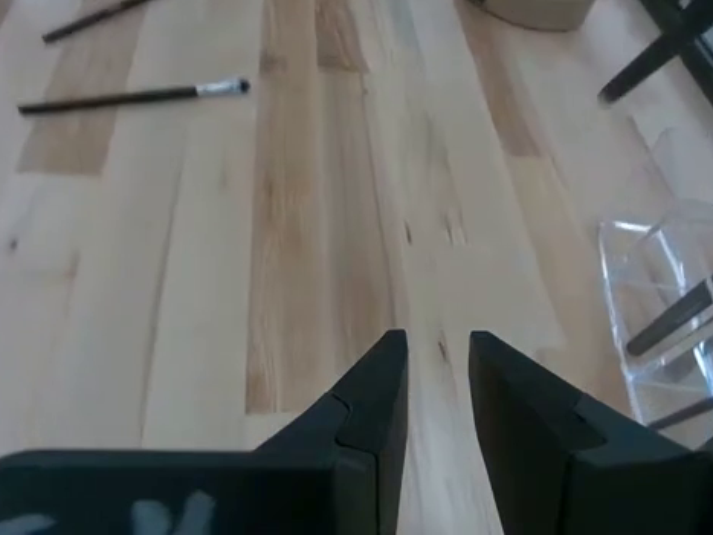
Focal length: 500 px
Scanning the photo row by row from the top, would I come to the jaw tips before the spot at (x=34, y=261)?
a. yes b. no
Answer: b
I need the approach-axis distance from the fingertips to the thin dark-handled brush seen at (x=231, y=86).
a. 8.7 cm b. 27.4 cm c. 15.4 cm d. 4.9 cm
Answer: b
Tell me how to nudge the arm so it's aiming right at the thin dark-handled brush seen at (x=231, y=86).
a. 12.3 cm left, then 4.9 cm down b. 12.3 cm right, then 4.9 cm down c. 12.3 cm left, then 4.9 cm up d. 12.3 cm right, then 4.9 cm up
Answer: c
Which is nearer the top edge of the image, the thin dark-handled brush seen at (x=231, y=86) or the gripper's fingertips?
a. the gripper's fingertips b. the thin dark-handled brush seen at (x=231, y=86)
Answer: b
